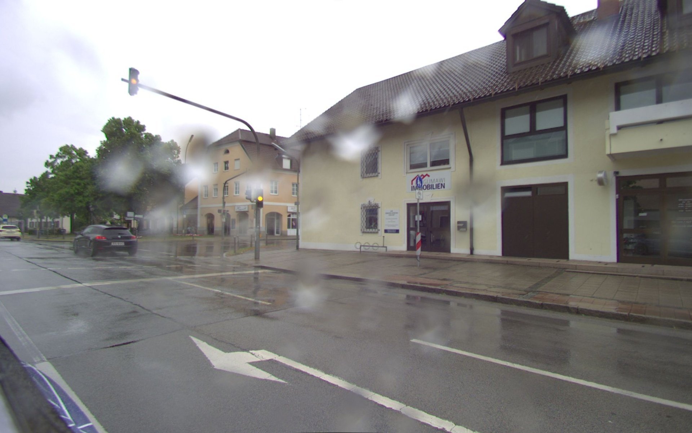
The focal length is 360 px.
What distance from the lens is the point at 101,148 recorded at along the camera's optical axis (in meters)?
42.1

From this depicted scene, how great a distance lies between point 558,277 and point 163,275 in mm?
11340

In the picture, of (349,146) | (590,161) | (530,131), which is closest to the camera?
(590,161)

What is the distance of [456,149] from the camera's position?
1488 centimetres

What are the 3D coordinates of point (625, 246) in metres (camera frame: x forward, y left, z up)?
(11.01, -8.74, -0.95)

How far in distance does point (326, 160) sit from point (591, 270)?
13295 mm

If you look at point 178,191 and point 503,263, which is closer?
point 503,263

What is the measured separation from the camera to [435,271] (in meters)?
11.4

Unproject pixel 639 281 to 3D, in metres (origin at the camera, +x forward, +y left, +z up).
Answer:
(9.33, -7.74, -1.68)

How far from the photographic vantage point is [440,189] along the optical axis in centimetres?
1530

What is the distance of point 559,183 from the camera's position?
12.3 metres

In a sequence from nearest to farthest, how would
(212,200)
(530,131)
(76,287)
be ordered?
(76,287)
(530,131)
(212,200)

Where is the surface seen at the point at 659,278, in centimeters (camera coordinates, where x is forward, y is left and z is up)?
(925, -820, -157)

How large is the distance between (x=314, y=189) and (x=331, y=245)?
3357mm

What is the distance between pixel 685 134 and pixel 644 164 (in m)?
1.62

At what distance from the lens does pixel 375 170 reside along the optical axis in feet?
60.1

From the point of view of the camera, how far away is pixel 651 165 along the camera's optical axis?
421 inches

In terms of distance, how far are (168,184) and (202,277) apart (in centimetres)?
3577

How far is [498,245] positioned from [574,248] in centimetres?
248

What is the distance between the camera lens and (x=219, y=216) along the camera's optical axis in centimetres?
4597

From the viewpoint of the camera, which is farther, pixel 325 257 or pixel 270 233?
pixel 270 233

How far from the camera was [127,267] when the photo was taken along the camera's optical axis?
1254 cm

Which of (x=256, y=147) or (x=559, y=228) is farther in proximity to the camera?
(x=256, y=147)
